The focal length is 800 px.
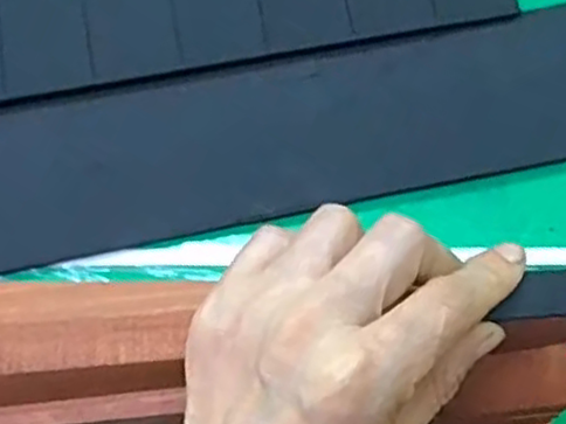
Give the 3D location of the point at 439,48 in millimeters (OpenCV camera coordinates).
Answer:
(92, -95, 473)

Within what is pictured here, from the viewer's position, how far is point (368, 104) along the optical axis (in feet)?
1.550

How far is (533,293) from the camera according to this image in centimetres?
24.5

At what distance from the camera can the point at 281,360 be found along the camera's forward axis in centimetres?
21.6

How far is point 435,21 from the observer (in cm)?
47.6

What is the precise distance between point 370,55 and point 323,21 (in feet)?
0.110

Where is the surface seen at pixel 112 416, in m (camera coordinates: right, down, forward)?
(-0.062, 0.076, 0.297)

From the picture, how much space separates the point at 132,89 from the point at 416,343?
0.990ft

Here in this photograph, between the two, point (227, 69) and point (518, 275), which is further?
point (227, 69)

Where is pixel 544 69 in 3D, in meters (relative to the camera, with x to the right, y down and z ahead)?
(0.154, -0.083, 0.469)

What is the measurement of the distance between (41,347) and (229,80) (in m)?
0.251

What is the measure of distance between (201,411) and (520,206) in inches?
10.31

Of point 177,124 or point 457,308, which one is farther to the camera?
point 177,124

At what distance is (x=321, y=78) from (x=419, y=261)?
0.855ft

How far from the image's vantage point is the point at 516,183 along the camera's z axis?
442 mm

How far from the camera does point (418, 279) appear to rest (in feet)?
0.758

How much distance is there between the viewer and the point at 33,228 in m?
0.448

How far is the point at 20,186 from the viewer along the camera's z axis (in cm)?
45.3

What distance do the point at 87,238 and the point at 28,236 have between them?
3.0 centimetres

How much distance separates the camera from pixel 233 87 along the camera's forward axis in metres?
0.470
